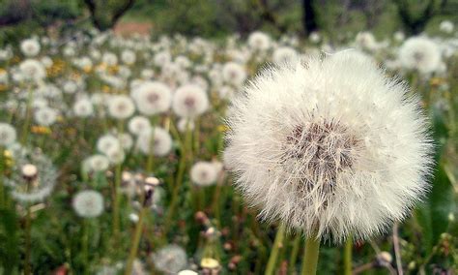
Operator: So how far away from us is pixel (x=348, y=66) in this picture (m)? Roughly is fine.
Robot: 0.19
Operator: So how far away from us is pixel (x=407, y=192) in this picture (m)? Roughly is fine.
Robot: 0.18
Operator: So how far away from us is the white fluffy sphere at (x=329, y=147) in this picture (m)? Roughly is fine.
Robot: 0.18
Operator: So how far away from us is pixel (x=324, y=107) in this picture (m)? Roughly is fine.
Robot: 0.19
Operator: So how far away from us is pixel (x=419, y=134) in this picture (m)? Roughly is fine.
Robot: 0.19
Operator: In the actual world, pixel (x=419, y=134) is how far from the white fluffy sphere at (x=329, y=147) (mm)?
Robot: 22
